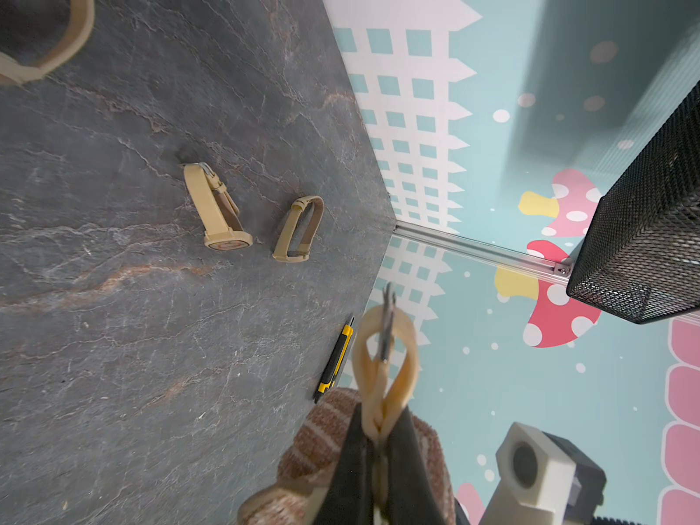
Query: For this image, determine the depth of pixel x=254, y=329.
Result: It's roughly 0.350 metres from the lens.
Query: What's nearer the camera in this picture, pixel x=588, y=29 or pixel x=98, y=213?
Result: That's pixel x=98, y=213.
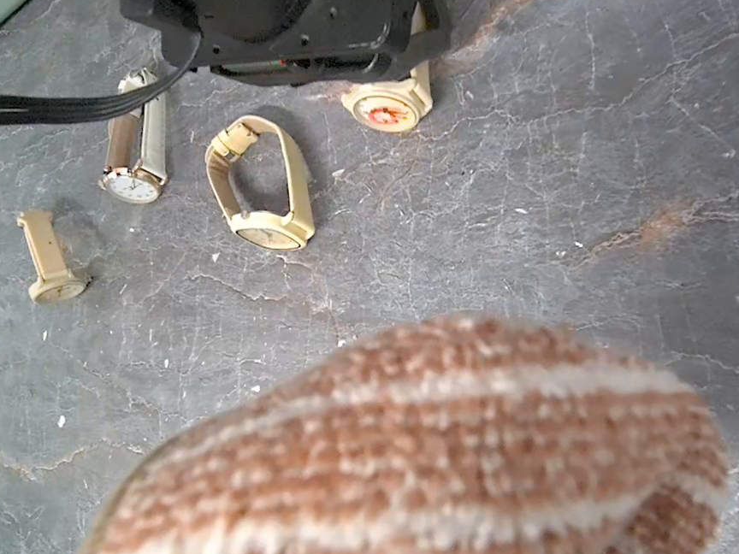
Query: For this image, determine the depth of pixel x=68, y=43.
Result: It's roughly 0.435 metres from the lens.
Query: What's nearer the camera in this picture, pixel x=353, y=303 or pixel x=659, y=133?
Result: That's pixel x=659, y=133.
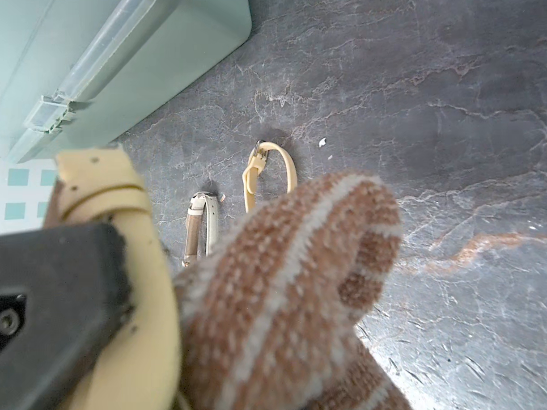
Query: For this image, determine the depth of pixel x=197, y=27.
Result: It's roughly 0.240 metres from the lens.
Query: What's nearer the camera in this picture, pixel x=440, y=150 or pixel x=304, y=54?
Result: That's pixel x=440, y=150.
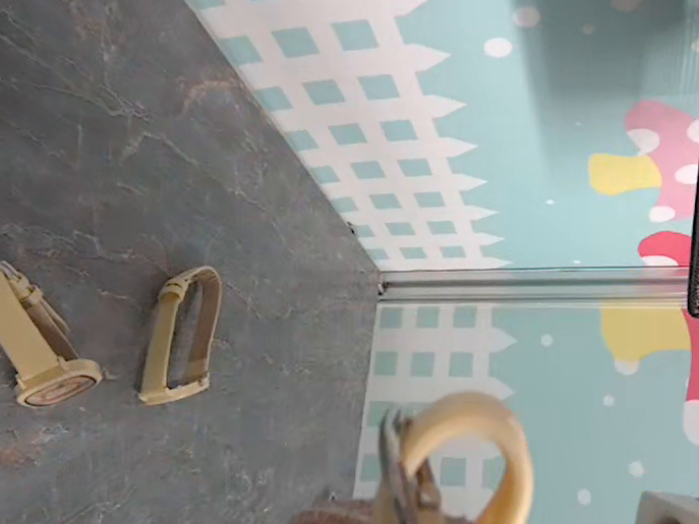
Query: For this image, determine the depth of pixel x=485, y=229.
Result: It's roughly 0.768 metres from the lens.
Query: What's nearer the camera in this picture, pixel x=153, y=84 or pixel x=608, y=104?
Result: That's pixel x=153, y=84.
